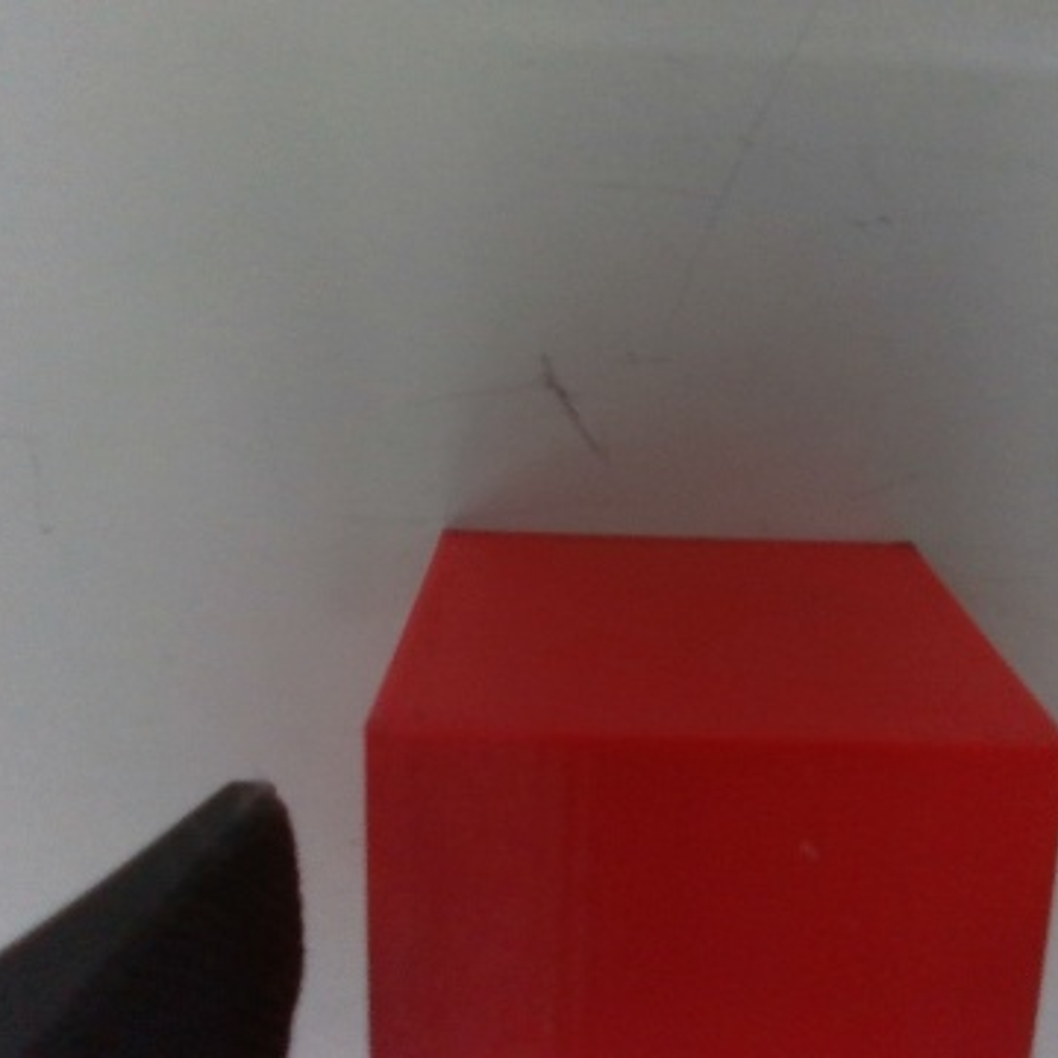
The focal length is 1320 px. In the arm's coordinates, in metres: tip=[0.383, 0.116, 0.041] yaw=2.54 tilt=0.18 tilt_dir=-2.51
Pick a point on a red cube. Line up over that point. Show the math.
Red cube: pixel (721, 753)
Spot straight below the gripper: (688, 894)
Gap right in the picture ≈ 0.000 m
Gap up in the picture ≈ 0.021 m
Picture right, in the arm's axes = (cos(yaw), sin(yaw)) = (cos(2.54), sin(2.54)) = (-0.824, 0.566)
Picture up, in the arm's axes = (-sin(yaw), cos(yaw)) = (-0.566, -0.824)
Move = gap right · picture right + gap up · picture up = 0.000 · (-0.824, 0.566) + 0.021 · (-0.566, -0.824) = (-0.012, -0.017) m
Goal = tip + move = (0.383, 0.116) + (-0.012, -0.017) = (0.371, 0.099) m
Length of the move = √((-0.012)² + (-0.017)²) = 0.021 m
Lined up to begin with (within 0.02 m)? 0.021 ≥ 0.02, so no
